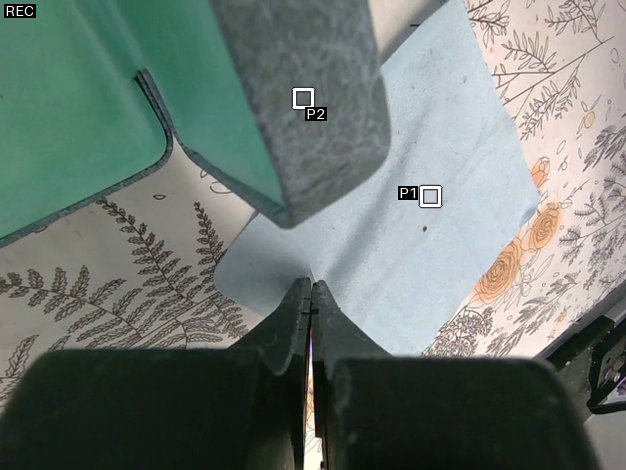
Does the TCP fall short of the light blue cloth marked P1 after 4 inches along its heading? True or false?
false
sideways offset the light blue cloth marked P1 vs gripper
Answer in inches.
right: 2.1
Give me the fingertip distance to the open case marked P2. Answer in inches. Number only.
4.6
